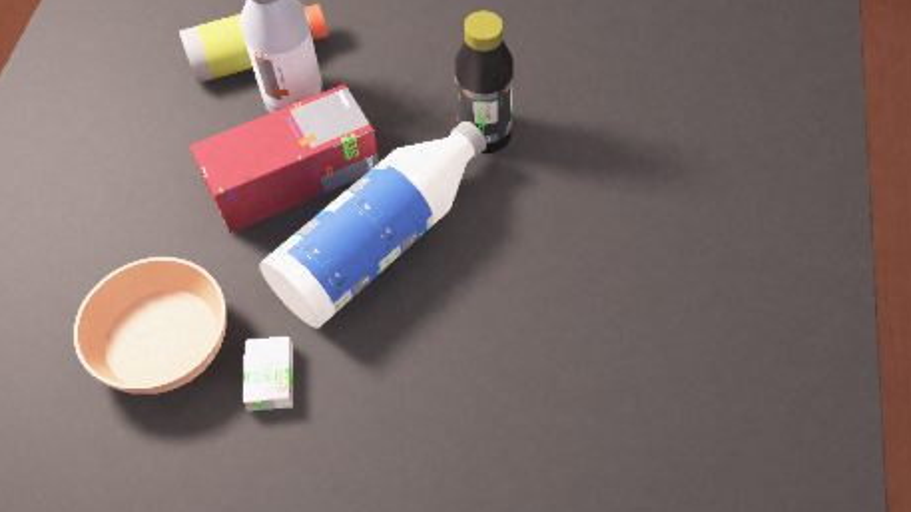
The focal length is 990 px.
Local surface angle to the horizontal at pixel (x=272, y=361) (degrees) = 0
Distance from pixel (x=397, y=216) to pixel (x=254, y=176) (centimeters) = 12.3
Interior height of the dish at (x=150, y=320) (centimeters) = 3.0
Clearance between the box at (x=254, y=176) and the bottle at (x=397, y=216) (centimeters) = 2.0
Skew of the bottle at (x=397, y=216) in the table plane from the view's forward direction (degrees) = 46
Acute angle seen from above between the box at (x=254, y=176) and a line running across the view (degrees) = 28
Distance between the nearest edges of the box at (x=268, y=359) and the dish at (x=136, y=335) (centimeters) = 1.6
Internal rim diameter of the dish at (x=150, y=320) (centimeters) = 10.5
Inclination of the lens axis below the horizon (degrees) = 58
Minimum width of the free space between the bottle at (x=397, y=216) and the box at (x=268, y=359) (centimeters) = 2.0
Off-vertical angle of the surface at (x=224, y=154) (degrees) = 90
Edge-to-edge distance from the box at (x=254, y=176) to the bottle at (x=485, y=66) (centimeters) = 7.6
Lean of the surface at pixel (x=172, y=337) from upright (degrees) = 90
